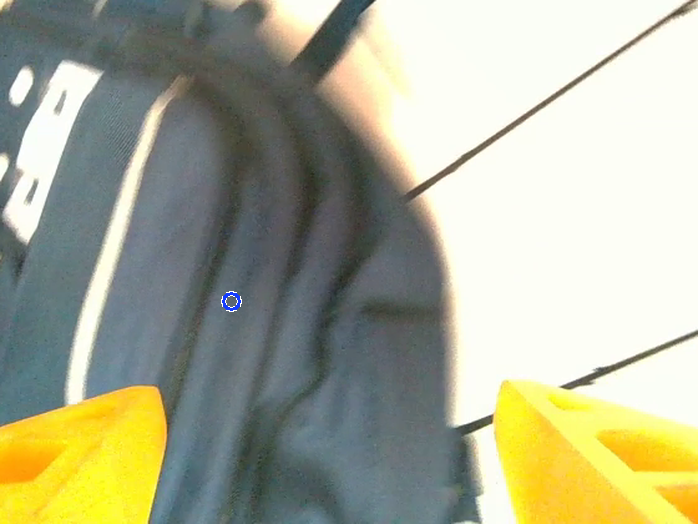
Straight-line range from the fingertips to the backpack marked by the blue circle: 10.6 cm.
